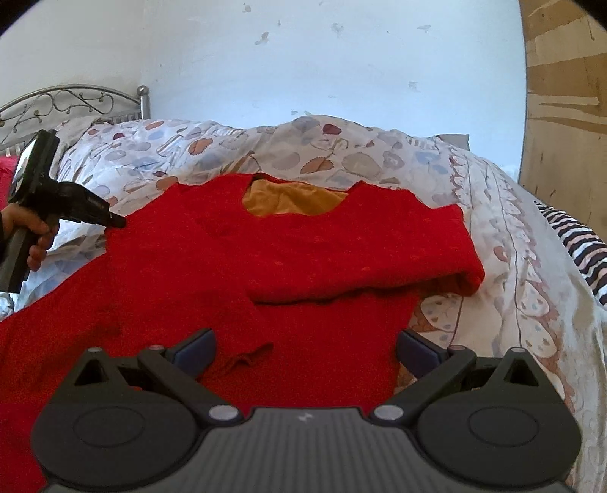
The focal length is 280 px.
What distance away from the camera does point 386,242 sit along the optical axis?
249 mm

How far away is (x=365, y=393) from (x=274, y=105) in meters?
1.54

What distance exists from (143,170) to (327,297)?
590 millimetres

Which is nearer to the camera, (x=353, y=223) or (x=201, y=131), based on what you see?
(x=353, y=223)

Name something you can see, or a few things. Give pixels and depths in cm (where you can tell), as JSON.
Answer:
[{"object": "red knitted sweater", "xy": [266, 266], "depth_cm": 21.6}, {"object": "patterned duvet", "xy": [342, 152], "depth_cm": 51.9}, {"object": "striped cloth", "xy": [577, 243]}, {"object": "metal headboard", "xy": [76, 101]}, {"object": "wooden panel", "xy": [565, 95]}]

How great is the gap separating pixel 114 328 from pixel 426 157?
0.59 metres

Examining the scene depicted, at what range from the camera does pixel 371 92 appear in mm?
1166

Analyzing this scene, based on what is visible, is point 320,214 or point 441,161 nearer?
point 320,214

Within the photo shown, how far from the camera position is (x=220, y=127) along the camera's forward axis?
653 millimetres

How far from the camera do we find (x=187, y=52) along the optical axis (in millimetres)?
1276

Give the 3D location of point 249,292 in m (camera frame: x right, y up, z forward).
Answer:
(-0.038, -0.020, 0.187)

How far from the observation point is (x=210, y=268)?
20.4 cm

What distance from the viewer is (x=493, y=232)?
11.99 inches

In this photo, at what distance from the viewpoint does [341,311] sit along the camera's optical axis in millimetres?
182

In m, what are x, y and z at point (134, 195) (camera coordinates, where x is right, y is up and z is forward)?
(-0.342, 0.136, 0.473)

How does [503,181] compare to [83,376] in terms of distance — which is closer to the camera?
[83,376]

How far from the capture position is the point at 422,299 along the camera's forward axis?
21.5cm

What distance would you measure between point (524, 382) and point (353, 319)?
119mm
